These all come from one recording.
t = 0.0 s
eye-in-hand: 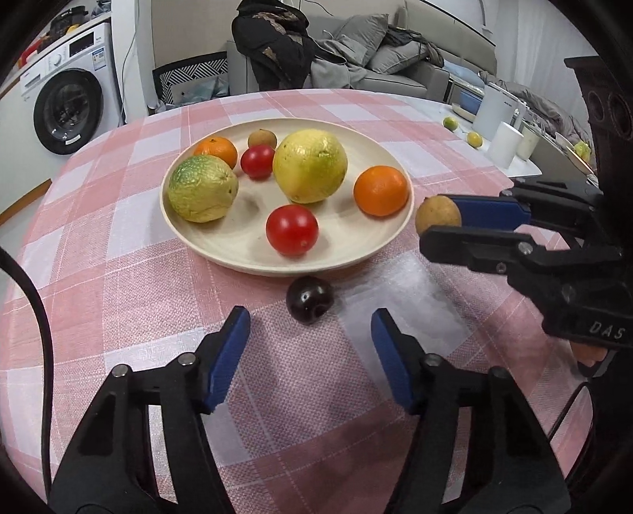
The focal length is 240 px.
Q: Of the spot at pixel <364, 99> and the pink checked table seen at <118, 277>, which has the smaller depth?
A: The pink checked table seen at <118, 277>
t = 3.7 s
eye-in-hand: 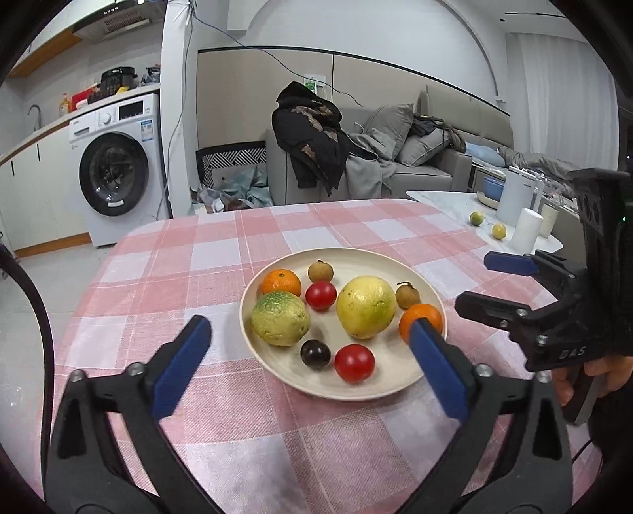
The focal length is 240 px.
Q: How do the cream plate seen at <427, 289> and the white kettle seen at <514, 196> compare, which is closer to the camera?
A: The cream plate
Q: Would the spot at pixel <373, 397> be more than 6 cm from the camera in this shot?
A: Yes
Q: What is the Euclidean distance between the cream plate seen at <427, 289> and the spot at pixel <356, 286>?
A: Around 9.7 cm
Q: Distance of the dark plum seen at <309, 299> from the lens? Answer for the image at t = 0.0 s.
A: Around 11.9 cm
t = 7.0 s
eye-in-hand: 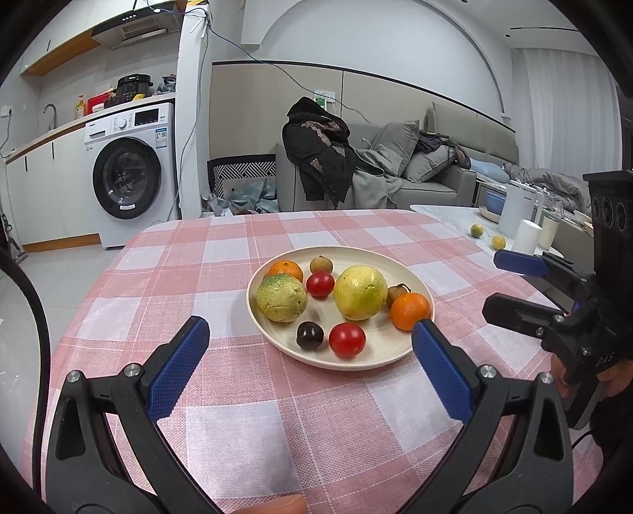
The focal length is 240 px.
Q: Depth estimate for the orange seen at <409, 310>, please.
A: Around 21.3 cm
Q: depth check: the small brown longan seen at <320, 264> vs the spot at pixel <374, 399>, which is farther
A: The small brown longan seen at <320, 264>
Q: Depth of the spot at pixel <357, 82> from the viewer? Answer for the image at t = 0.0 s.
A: Around 103.3 cm
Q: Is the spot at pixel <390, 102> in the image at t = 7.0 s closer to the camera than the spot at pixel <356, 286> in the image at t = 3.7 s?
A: No
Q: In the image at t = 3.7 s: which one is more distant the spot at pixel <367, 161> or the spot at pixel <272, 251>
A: The spot at pixel <367, 161>
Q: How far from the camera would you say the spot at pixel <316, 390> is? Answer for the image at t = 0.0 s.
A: Around 10.6 cm
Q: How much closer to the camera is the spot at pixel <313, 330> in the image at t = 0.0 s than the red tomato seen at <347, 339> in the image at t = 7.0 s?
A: 6.0 cm
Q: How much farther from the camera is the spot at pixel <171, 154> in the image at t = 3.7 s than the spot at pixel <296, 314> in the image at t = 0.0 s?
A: 96.3 cm
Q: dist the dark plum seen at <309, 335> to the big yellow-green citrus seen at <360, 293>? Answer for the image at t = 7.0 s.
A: Around 5.9 cm
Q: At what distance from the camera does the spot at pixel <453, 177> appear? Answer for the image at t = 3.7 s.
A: Around 139.9 cm
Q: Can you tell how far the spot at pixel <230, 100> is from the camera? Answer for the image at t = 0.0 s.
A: Around 35.8 cm
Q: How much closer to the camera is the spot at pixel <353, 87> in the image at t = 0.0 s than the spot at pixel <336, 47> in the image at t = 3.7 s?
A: 43.9 cm
